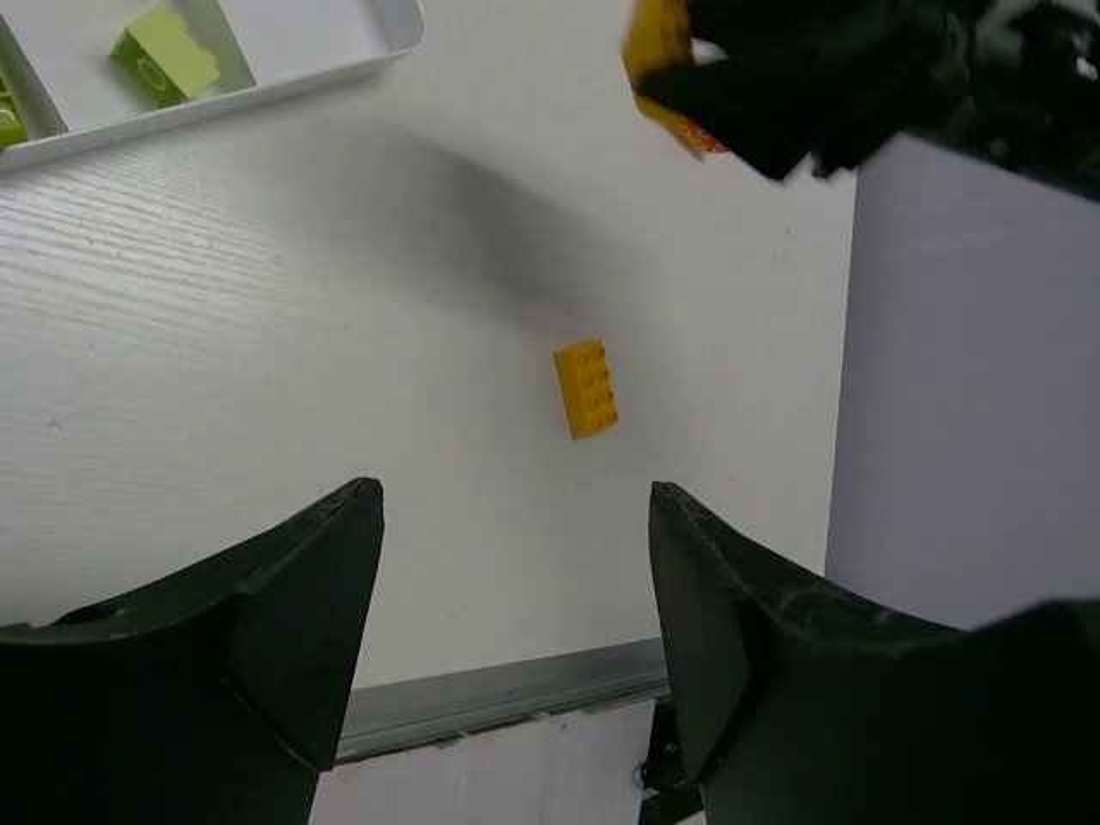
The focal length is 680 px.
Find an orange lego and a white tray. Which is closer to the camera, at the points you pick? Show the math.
Orange lego: at (581, 365), depth: about 46.7 cm
White tray: at (277, 47), depth: about 33.0 cm
Comparison: 33.0 < 46.7
Answer: white tray
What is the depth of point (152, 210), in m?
0.297
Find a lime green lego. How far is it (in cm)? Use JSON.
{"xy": [158, 52], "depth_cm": 26.8}
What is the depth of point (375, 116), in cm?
37.1
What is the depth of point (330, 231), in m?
0.357
